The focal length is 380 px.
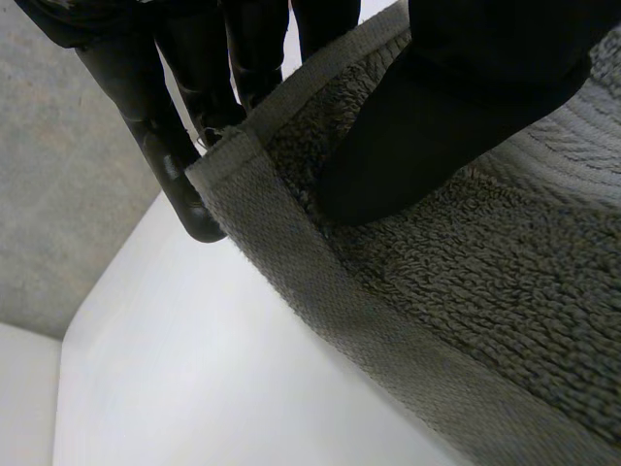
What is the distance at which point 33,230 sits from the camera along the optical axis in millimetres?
520

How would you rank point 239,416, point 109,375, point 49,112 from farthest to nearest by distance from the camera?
point 49,112, point 109,375, point 239,416

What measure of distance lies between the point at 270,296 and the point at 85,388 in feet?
0.956

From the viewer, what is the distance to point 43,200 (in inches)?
20.28

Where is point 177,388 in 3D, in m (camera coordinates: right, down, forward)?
(-0.098, 0.112, 0.277)

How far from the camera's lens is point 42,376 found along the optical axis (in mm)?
476

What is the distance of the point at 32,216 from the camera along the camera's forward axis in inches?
20.25

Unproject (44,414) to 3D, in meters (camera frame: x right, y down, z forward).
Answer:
(-0.301, 0.201, 0.425)

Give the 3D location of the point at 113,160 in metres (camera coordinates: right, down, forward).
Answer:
(-0.284, -0.108, 0.541)

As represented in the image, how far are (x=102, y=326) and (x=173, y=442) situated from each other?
271 mm

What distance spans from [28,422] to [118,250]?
0.819 feet

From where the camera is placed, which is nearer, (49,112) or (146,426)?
(146,426)

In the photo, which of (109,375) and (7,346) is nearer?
(109,375)

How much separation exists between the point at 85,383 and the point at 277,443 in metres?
0.326

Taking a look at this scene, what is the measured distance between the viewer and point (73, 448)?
0.355 meters

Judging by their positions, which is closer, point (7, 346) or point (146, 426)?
point (146, 426)

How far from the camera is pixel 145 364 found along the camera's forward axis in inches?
13.12

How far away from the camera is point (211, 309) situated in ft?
0.982

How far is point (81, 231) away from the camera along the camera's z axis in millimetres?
550

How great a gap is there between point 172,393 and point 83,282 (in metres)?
0.384

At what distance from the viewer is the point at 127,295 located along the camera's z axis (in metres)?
0.453

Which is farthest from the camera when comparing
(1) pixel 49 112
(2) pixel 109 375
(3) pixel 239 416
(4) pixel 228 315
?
(1) pixel 49 112

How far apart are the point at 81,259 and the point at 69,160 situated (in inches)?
5.74
